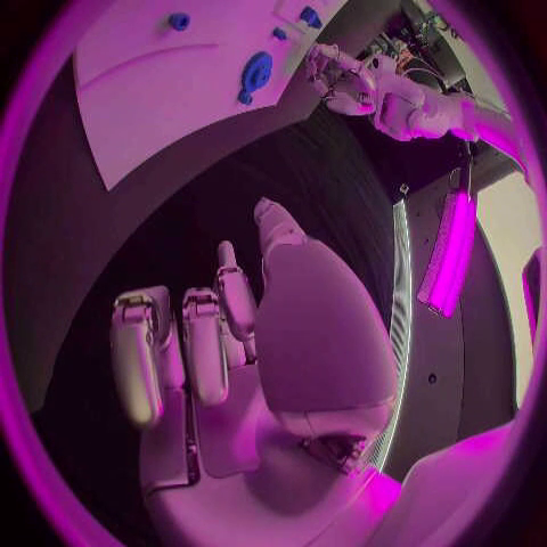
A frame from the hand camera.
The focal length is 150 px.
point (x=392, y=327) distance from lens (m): 1.3
